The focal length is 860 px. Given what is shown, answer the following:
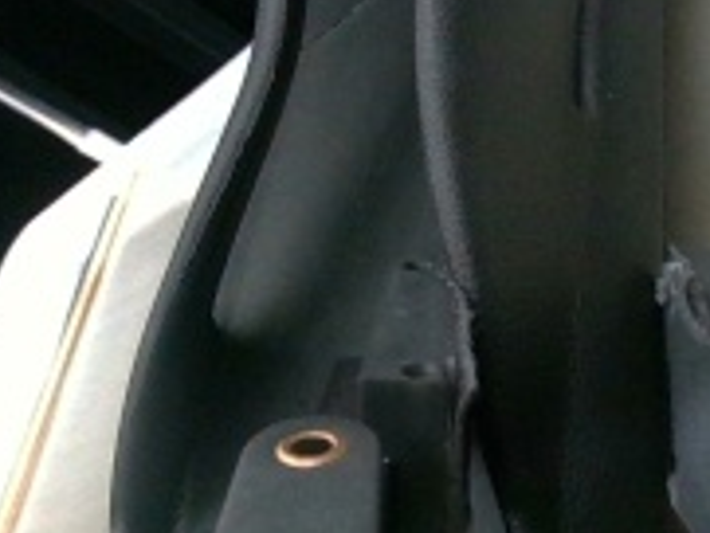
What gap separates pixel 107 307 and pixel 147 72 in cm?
125.8

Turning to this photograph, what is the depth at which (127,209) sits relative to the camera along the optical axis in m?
0.428

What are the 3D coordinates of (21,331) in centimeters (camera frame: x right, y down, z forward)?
(-17.9, 3.5, 49.9)

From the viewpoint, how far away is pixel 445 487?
76 millimetres

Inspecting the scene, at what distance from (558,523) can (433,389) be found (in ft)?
0.075

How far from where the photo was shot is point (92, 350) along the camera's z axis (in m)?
0.376

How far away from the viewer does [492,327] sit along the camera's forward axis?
89 millimetres

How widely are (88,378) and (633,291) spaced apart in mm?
308

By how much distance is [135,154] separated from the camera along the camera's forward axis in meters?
0.447

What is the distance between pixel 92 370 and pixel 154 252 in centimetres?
5.4

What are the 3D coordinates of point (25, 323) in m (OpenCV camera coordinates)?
(-0.175, 0.031, 0.494)

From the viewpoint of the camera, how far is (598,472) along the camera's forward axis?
8.6cm

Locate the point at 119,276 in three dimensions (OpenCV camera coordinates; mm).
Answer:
(-99, 4, 387)

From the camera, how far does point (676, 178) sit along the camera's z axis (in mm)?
150

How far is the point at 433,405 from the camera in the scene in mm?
74

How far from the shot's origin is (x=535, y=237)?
91mm

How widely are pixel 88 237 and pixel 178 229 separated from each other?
0.419ft
